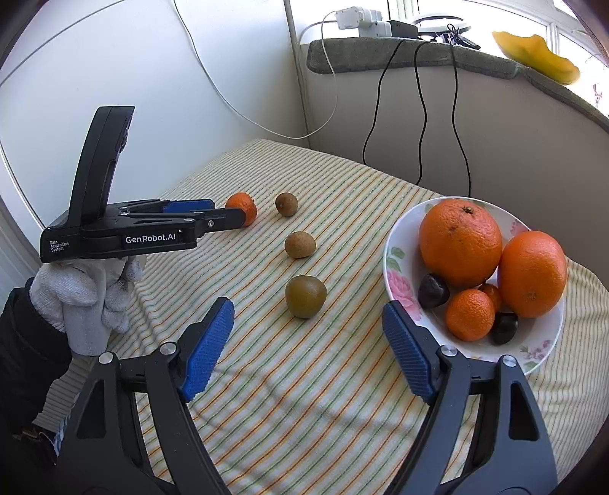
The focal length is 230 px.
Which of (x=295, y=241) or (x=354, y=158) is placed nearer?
(x=295, y=241)

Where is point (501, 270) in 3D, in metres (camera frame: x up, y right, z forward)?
(-0.022, 0.146, 0.129)

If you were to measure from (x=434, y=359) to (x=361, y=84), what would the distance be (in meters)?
0.463

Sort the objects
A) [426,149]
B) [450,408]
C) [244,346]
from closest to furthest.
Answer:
[450,408] < [244,346] < [426,149]

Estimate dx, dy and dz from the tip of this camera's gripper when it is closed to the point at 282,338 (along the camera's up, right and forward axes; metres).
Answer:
(-0.038, -0.019, 0.038)

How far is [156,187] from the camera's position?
0.359m

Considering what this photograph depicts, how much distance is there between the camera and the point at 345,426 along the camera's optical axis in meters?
0.113

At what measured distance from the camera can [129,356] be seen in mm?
158

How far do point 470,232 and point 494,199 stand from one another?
32.1 cm

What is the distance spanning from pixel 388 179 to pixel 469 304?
8.17 inches

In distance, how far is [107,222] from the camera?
11.0 cm

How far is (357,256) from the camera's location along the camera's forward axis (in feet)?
0.698

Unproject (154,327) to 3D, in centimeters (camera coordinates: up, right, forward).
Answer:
(-8.3, -14.4, 17.9)

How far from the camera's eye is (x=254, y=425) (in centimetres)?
12.0

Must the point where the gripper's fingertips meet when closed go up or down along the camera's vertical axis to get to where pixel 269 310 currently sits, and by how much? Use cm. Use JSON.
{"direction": "down", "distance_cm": 2.1}

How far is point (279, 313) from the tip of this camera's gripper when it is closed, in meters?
0.063

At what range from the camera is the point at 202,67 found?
0.310m

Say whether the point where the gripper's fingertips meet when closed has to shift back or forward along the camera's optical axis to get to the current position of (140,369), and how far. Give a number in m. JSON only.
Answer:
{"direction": "back", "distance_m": 0.072}

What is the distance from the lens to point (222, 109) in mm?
386

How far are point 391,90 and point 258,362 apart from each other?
0.443 metres

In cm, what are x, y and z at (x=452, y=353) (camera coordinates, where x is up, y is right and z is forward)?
(-3.9, 5.1, 6.3)

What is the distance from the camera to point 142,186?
33.6 cm

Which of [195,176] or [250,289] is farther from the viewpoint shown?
[195,176]

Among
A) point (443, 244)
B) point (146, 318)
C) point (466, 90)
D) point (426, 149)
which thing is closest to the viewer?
point (443, 244)

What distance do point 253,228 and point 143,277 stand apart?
15.1 cm

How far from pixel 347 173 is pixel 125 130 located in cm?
26.3

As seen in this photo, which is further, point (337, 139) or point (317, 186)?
point (337, 139)
